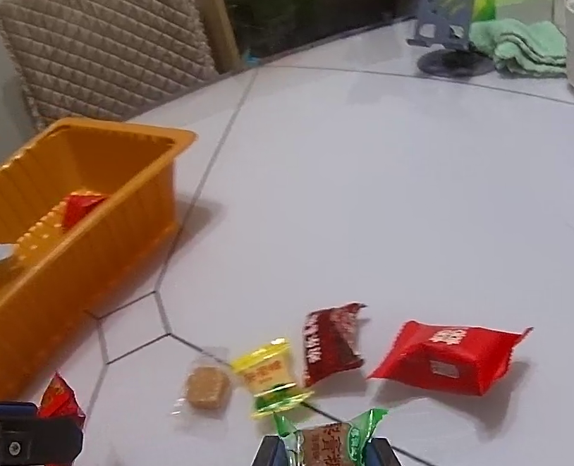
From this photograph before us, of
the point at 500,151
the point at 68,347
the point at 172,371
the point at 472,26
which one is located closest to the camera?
the point at 172,371

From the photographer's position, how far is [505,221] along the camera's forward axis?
32.4 cm

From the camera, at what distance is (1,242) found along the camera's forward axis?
1.466 feet

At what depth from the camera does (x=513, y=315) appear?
10.41 inches

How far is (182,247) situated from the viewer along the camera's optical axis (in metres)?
0.384

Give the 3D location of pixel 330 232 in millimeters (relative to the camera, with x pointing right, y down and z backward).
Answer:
(29, -1, -356)

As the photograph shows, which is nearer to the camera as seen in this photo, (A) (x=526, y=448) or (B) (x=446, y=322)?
(A) (x=526, y=448)

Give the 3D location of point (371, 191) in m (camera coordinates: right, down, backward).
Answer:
(0.061, -0.031, -0.381)

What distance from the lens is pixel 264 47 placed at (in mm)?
1380

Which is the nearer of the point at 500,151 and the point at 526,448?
the point at 526,448

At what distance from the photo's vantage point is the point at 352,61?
59.7 cm

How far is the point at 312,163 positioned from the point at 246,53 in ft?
2.962

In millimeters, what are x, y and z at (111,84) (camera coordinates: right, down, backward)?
(-400, -350, -1132)

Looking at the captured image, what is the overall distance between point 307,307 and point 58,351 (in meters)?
0.175

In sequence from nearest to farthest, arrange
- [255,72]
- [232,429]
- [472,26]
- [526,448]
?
[526,448] < [232,429] < [472,26] < [255,72]

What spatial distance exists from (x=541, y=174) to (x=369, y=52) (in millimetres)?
319

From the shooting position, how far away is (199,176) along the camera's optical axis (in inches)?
18.13

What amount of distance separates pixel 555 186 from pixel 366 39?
389mm

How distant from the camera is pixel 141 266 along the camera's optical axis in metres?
0.379

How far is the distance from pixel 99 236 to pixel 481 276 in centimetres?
24.3

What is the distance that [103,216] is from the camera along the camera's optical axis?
0.320m

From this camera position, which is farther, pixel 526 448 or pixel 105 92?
pixel 105 92

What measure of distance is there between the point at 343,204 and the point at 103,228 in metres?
0.167
